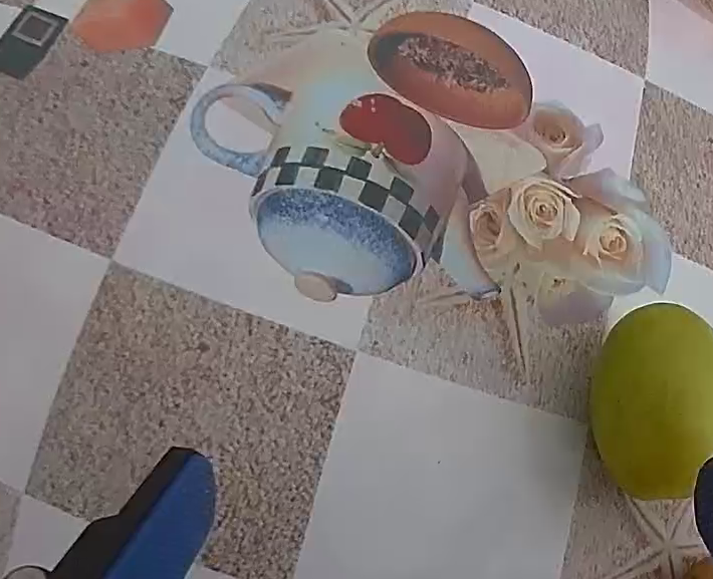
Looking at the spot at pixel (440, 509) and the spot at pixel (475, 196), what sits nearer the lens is the spot at pixel (440, 509).
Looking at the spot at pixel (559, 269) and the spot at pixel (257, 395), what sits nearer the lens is the spot at pixel (257, 395).
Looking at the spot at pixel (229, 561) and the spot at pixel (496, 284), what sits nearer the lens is the spot at pixel (229, 561).
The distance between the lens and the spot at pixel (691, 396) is 127 mm.
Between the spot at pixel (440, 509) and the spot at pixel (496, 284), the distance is 62 mm.
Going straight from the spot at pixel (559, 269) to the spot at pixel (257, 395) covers 90 mm.
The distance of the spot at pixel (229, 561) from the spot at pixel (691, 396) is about 114 mm.
